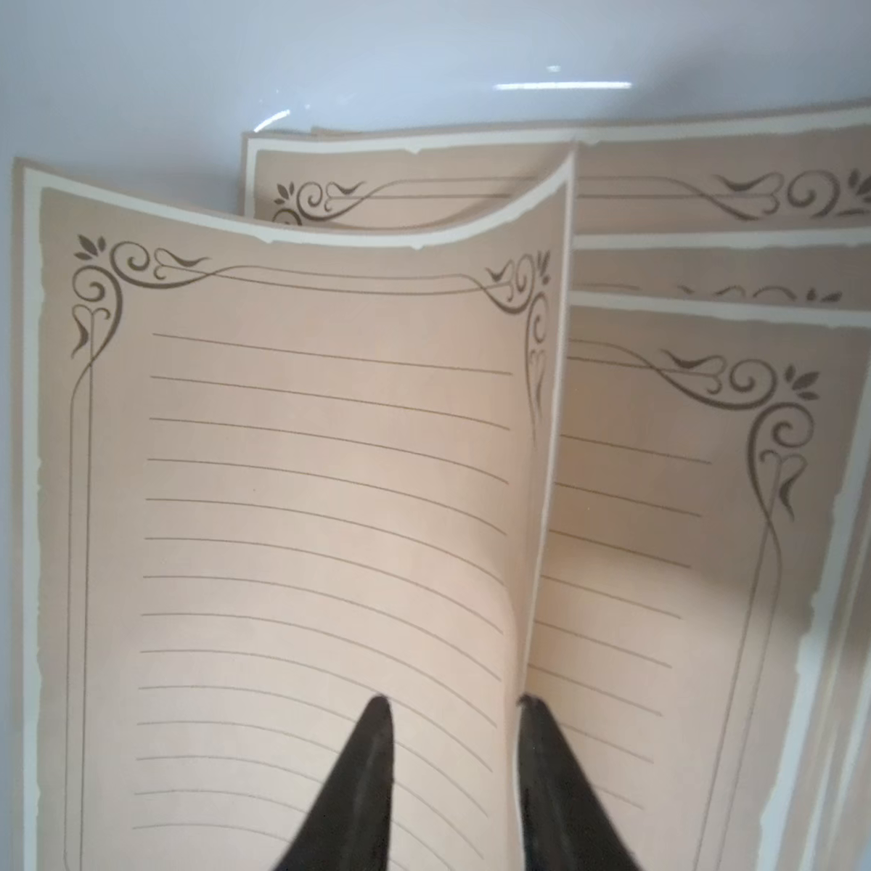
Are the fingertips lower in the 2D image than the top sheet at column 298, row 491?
Yes.
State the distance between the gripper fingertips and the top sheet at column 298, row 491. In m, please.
0.086 m away.
